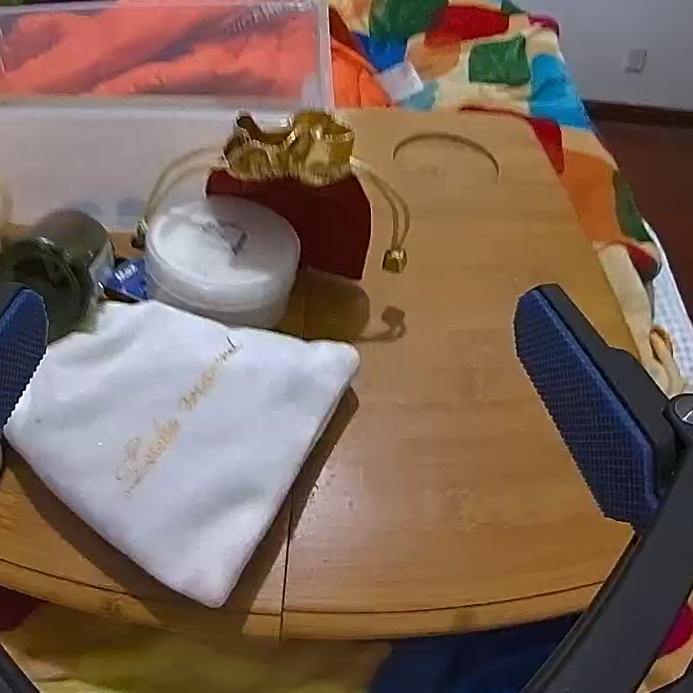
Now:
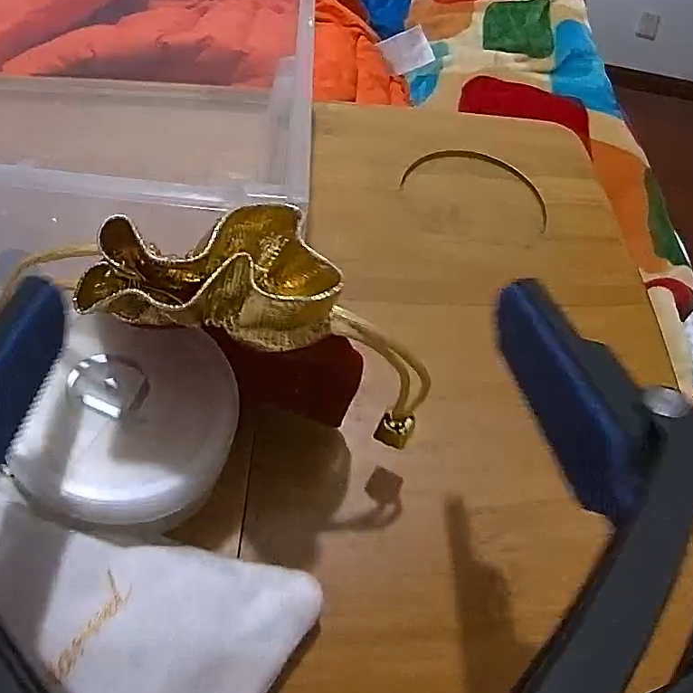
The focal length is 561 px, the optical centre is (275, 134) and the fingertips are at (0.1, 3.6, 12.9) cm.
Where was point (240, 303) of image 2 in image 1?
[305, 155]
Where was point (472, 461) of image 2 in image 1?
[451, 305]
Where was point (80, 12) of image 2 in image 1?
[143, 53]
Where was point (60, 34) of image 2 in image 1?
[128, 70]
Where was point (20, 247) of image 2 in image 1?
[134, 193]
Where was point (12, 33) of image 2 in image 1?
[90, 69]
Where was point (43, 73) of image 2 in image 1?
[124, 94]
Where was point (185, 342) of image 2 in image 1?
[267, 216]
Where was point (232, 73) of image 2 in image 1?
[269, 91]
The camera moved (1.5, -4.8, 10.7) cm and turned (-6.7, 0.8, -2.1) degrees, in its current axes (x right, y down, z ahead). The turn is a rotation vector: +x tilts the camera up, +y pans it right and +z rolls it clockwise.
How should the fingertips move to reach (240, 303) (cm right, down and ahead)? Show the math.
Match in image 1: (305, 155)
Lens distortion: small
Without the rotation = (305, 155) rotated by (6.7, -0.8, 2.1) degrees = (298, 90)
Parallax in y = 90 - 303 = -213 px
Pixels from centre = 90 - 134 = -44 px
Depth = (focal length × move down - pixels from centre × move ahead) / parallax = (561 × (-4.8) - (-44) × 10.7) / (-213) = (-2692.8 - (-470.8)) / (-213) = -2222 / (-213) = 10.4 cm
Right of the camera = (x - centre x) × depth / focal length = (240 - 275) × 10.4 / 561 = -0.6 cm
Down from the camera = (y - centre y) × depth / focal length = (303 - 134) × 10.4 / 561 = 3.1 cm
From the fingertips = (right, down, depth) - fingertips = (-0.6, 3.1, 10.4) - (0.1, 3.6, 12.9) = (-0.7, -0.5, -2.5) cm
If I closed now, would that point be between the fingertips? maybe
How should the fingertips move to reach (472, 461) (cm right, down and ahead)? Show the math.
Match in image 1: (451, 305)
Lens distortion: too large to triangulate
Depth by eye ≈ 14.2 cm
Right of the camera ≈ 6.0 cm
Down from the camera ≈ 10.0 cm
From the fingertips = (right, down, depth) - fingertips = (6.0, 10.0, 14.2) - (0.1, 3.6, 12.9) = (5.9, 6.4, 1.3) cm
If I closed now, would that point be between the fingertips? no
